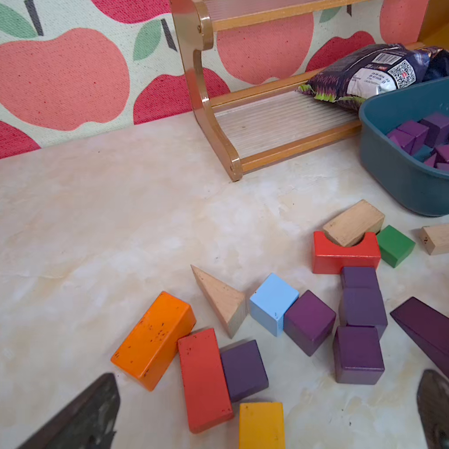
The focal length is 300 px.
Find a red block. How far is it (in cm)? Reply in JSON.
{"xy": [332, 257], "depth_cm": 26.6}
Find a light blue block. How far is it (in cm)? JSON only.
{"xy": [274, 297], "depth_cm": 23.9}
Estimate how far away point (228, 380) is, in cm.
21.3
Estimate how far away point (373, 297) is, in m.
0.236
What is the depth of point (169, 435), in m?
0.205
